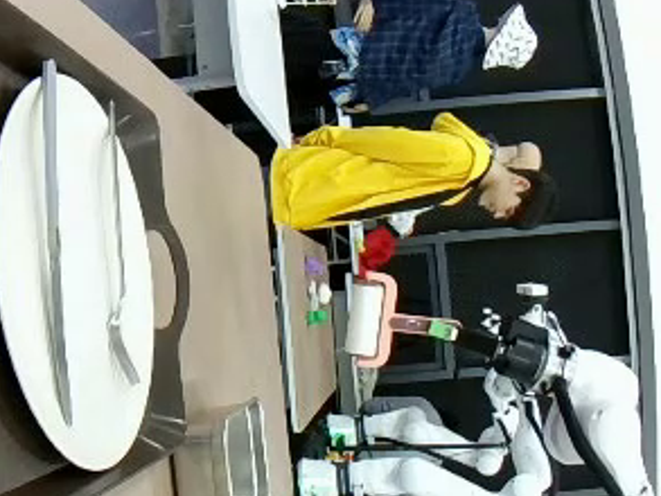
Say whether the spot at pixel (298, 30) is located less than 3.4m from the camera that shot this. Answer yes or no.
Yes.
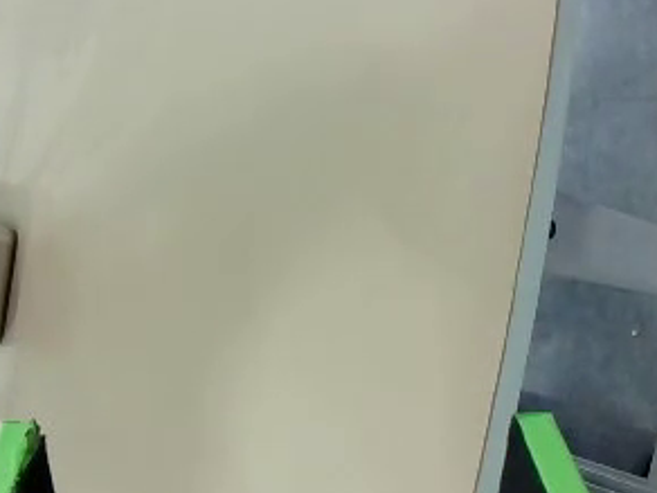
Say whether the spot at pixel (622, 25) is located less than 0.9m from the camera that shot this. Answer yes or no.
No.
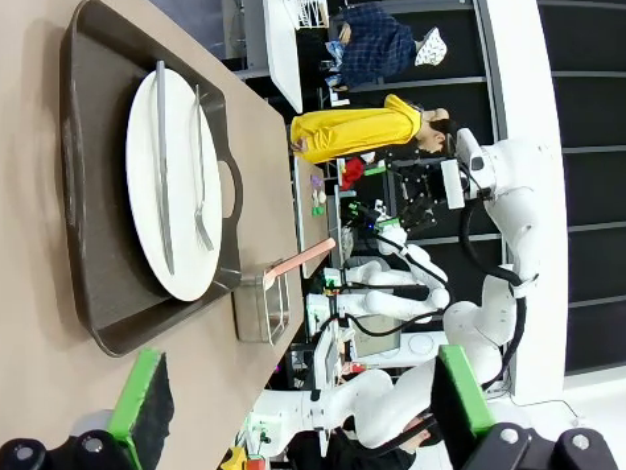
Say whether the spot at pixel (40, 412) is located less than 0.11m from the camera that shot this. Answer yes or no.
No.
